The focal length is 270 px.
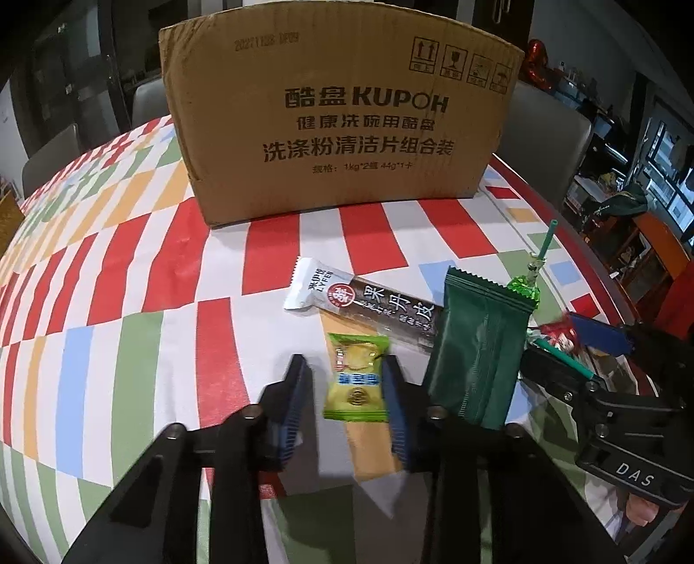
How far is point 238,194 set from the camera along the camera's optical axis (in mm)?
162

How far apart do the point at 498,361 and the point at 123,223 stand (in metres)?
0.318

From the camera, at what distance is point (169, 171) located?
0.241 m

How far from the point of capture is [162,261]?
0.163 meters

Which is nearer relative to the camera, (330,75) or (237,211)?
(330,75)

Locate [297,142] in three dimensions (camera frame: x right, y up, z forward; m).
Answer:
(-0.028, 0.092, 0.142)

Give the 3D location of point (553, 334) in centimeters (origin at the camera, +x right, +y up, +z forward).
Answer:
(12.4, -2.3, 12.1)

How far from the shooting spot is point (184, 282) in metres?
0.153

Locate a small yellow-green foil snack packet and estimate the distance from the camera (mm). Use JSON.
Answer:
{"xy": [357, 378], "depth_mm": 115}

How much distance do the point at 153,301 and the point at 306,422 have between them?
0.126m

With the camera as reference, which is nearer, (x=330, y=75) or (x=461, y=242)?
(x=330, y=75)

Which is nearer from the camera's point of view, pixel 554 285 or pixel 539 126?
pixel 554 285

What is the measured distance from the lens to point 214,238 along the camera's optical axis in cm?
17.5

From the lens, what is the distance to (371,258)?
0.558ft

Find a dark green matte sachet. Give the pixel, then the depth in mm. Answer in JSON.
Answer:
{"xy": [477, 347], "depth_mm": 109}

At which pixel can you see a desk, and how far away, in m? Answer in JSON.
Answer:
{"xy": [130, 269], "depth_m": 0.158}

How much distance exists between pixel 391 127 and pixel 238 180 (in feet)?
0.343

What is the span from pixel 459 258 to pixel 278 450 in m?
0.164

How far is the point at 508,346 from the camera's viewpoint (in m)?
0.107

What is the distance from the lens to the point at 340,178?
0.173 metres
